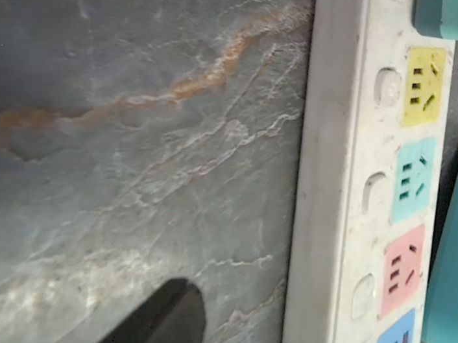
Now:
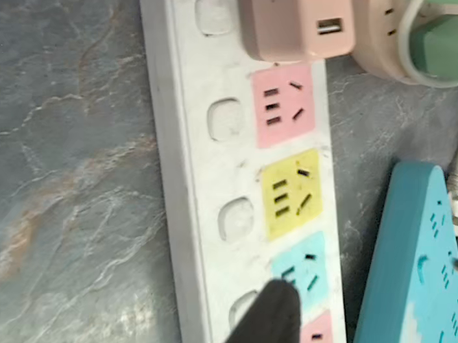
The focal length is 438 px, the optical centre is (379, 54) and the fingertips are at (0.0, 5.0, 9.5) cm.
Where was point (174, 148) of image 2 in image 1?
out of view
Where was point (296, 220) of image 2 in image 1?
[421, 115]
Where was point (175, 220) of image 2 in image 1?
[327, 81]
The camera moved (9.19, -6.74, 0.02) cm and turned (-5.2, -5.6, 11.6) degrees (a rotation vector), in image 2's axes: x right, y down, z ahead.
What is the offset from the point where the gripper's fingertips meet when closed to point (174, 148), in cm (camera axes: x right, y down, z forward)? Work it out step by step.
In image 1: out of view, so can't triangulate
Estimated depth ≈ 17.5 cm
Right of the camera ≈ -8.2 cm
Down from the camera ≈ 3.5 cm
Offset = (right, down, depth) − fingertips = (-8.2, 3.5, 17.5) − (0.0, 5.0, 9.5) = (-8.2, -1.5, 8.0) cm
Between the fingers? no
